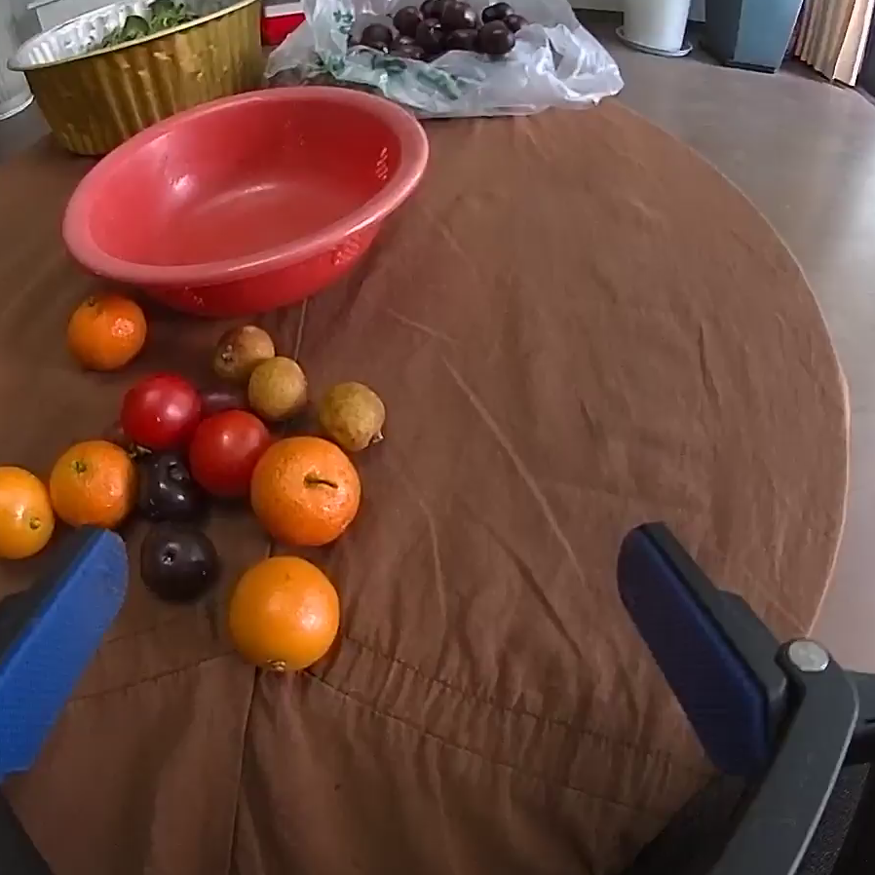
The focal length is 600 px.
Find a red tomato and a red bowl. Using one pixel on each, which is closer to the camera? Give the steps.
Red tomato: pixel (230, 440), depth ≈ 21.5 cm
Red bowl: pixel (247, 203), depth ≈ 36.1 cm
Compare the depths: 21.5 < 36.1
Closer to the camera: red tomato
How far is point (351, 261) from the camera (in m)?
0.288
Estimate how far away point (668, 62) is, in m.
1.735
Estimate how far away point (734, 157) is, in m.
1.285
